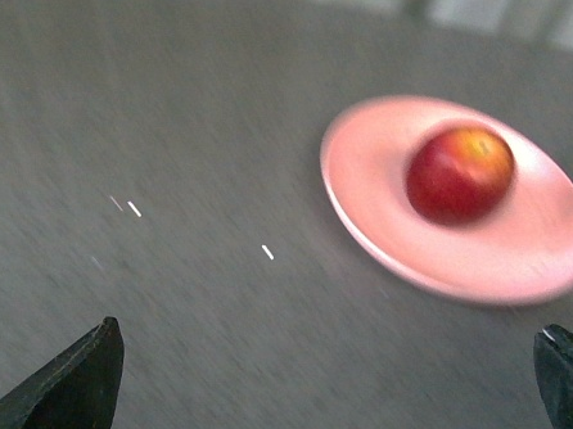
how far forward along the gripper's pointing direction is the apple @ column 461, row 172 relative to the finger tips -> Approx. 26.1 cm.
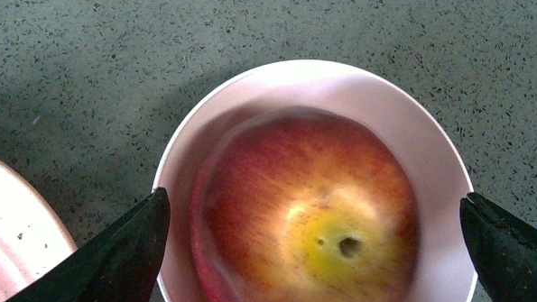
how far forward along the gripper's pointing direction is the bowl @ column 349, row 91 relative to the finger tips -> Approx. 4.6 cm.
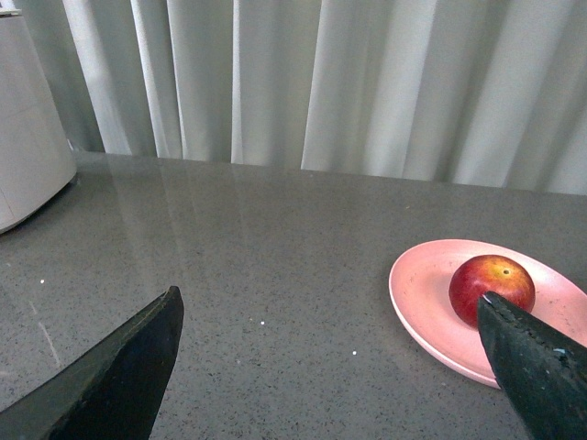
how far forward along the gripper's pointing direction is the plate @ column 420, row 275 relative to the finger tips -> Approx. 29.2 cm.
